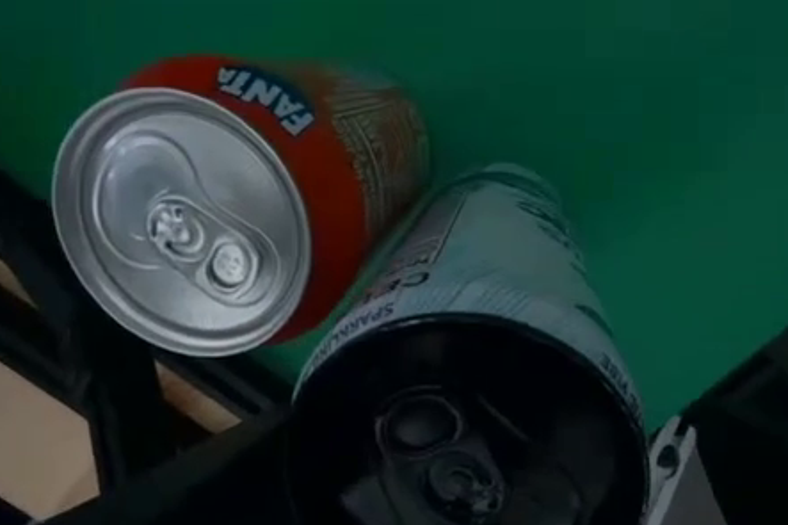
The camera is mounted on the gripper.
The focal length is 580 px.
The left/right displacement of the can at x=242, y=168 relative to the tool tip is 4.6 cm left.
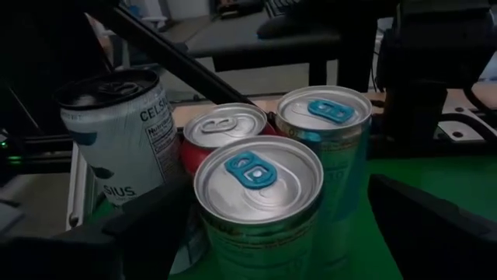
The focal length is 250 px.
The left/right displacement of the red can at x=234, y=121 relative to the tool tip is 2.2 cm left.
